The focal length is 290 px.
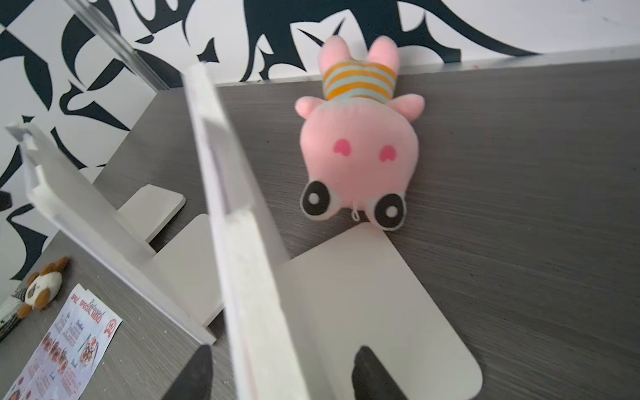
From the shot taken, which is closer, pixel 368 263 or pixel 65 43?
pixel 368 263

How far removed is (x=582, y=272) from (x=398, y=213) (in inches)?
4.87

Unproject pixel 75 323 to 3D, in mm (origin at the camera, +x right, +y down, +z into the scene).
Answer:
(-390, 183, 418)

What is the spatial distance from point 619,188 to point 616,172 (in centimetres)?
1.4

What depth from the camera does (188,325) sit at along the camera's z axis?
0.851 ft

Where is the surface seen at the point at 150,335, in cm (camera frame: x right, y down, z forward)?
(-21.5, 16.0, 34.2)

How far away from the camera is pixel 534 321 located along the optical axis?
0.686 feet

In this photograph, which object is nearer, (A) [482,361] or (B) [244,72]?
(A) [482,361]

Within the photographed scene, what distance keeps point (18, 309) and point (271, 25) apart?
2.185ft

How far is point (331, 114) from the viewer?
26.7cm

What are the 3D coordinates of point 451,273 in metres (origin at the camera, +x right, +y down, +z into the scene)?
(0.105, 0.056, 0.244)

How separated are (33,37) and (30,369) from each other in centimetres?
63.7

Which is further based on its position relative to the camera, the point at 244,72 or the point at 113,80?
the point at 113,80

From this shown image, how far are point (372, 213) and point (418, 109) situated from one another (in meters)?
0.111

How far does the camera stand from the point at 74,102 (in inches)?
25.51

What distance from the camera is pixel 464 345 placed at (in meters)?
0.217

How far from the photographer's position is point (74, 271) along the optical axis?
49.8 cm

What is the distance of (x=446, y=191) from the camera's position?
281 mm

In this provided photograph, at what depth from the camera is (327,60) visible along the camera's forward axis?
1.111 ft

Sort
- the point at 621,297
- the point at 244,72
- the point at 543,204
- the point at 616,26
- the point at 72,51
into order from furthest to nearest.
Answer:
the point at 72,51
the point at 244,72
the point at 616,26
the point at 543,204
the point at 621,297

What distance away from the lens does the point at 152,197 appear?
49.0 centimetres

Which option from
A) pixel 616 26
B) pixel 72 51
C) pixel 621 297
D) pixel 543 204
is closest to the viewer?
pixel 621 297

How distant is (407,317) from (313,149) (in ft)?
0.513
